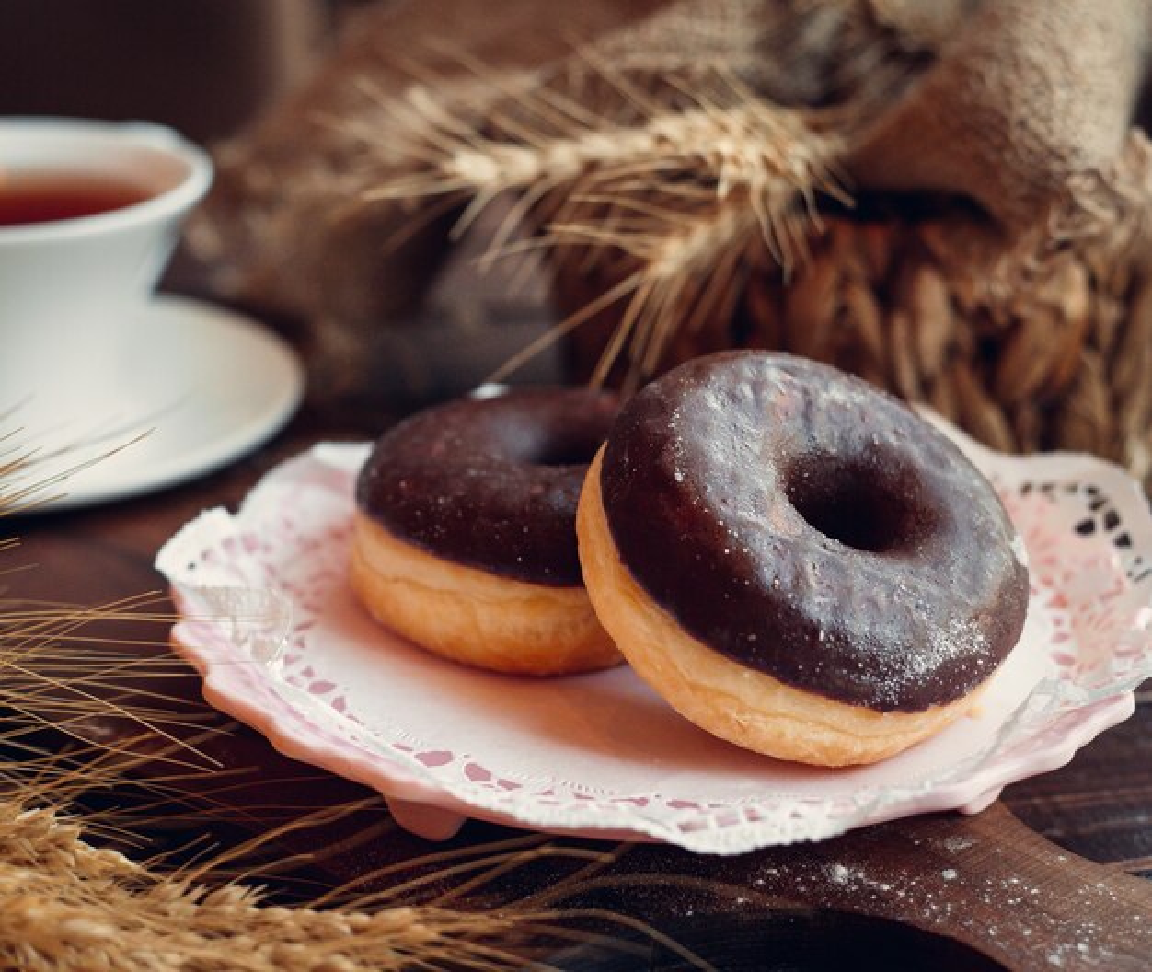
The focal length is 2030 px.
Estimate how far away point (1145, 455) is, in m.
0.528
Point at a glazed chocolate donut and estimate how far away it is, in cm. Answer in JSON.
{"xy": [799, 558], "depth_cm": 39.6}
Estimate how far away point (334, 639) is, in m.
0.446
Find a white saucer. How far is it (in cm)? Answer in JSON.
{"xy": [172, 409], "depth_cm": 56.3}
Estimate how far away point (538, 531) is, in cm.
42.9
